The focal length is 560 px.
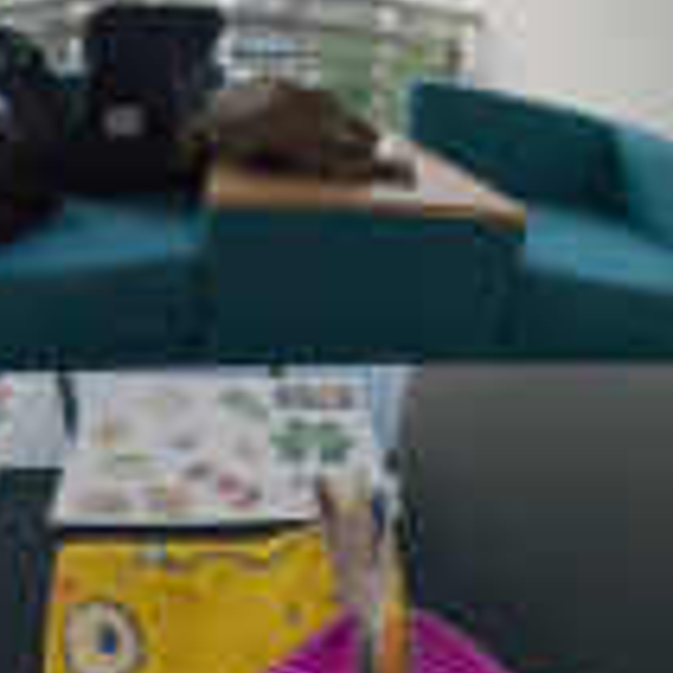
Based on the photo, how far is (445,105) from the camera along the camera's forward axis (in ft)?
4.320

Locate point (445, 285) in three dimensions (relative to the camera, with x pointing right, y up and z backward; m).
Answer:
(0.158, 0.077, -0.809)

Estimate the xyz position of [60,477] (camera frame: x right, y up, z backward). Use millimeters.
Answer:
(-178, -85, -320)

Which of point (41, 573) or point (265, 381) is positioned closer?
point (41, 573)

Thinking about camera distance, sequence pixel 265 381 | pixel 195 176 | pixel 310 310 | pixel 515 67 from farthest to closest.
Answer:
1. pixel 515 67
2. pixel 195 176
3. pixel 310 310
4. pixel 265 381

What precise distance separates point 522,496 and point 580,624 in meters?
0.105

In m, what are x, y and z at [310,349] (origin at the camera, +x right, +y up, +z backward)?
(-0.037, -0.017, -0.812)

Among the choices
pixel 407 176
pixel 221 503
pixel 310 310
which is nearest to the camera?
pixel 221 503

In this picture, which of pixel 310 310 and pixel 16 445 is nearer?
pixel 16 445

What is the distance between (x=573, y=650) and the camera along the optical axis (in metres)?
0.239

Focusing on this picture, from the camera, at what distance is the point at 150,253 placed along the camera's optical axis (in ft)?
2.456

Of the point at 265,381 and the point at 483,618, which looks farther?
the point at 265,381

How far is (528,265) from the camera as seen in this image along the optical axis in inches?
33.54

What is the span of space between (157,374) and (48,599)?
0.235 meters

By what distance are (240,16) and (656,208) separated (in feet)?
6.981

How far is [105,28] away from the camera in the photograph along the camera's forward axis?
0.985 m

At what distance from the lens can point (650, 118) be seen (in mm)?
1314

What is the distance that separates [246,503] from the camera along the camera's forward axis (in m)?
0.321

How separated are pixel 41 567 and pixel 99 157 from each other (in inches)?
37.66

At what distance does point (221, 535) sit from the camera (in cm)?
29.6

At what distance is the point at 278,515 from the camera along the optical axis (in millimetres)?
315

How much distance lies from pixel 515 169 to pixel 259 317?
940 mm

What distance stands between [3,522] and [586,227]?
4.047 feet
